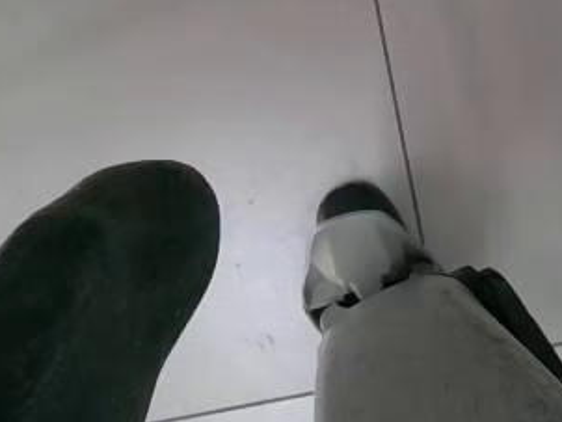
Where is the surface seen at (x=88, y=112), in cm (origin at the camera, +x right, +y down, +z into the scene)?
(-15.1, -7.9, 61.5)

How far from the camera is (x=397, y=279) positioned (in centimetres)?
30.3

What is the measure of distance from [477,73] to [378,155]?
3.98 inches

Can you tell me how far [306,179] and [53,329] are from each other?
541 mm

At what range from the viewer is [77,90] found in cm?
61.4

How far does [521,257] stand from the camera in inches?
23.35

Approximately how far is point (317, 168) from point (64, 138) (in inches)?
7.94

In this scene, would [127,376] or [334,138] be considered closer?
[127,376]

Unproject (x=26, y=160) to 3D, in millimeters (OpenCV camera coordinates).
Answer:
(-199, -41, 625)

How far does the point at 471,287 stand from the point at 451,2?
366 millimetres

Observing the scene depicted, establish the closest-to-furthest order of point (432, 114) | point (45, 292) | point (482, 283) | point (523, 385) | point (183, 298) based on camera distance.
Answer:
point (45, 292) < point (183, 298) < point (523, 385) < point (482, 283) < point (432, 114)

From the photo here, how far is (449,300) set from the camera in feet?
0.770

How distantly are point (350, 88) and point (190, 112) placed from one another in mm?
128

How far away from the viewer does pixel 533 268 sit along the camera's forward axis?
59.4cm

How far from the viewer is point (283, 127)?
23.58 inches

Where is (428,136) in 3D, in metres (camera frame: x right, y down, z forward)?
(0.117, -0.058, 0.585)

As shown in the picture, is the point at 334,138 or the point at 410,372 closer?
the point at 410,372

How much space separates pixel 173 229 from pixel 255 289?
1.767ft

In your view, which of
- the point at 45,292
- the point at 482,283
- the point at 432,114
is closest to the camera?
the point at 45,292

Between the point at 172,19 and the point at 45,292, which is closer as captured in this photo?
the point at 45,292

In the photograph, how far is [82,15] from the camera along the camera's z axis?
0.606 meters

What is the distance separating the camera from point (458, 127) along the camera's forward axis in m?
0.582

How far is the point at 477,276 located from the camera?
11.01 inches
